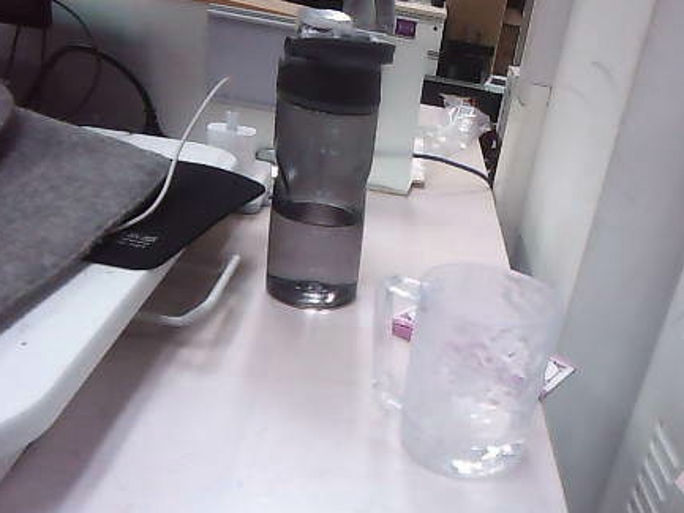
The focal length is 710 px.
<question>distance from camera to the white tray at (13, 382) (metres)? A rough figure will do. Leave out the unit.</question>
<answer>0.32</answer>
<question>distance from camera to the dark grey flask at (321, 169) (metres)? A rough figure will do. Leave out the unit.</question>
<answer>0.51</answer>
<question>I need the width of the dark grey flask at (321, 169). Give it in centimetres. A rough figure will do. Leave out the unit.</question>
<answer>7</answer>
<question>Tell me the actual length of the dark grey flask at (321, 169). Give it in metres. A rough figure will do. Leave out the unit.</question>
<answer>0.20</answer>
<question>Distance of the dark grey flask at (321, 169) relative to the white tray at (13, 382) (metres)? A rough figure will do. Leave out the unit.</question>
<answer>0.26</answer>
